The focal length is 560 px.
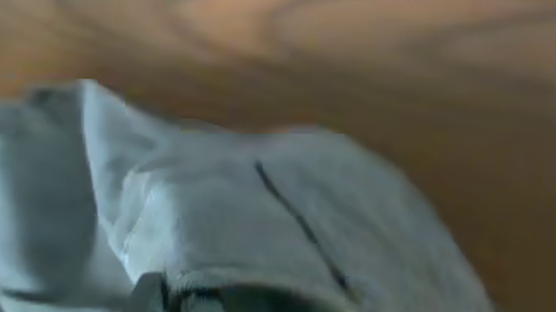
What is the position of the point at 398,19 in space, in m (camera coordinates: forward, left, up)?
(0.381, -0.078, 0.090)

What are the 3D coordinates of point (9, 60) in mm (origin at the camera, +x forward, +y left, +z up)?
(451, 234, 82)

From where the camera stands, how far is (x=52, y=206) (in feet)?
0.856

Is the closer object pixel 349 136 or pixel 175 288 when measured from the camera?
pixel 175 288

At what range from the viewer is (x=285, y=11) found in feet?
1.319

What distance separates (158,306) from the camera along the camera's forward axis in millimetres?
78

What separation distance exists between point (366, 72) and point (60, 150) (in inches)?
7.96

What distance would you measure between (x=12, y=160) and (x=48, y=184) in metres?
0.023

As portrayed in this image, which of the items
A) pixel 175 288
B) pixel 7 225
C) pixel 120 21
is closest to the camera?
pixel 175 288

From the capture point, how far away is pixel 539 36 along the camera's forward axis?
358mm

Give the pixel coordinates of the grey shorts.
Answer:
(320, 208)

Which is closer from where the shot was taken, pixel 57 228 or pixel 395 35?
pixel 57 228

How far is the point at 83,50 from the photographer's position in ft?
1.426

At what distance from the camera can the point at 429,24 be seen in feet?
1.231

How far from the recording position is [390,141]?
1.179 ft

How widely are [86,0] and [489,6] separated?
1.004 ft

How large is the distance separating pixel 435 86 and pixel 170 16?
20.0 centimetres

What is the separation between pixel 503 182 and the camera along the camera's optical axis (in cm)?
34.0
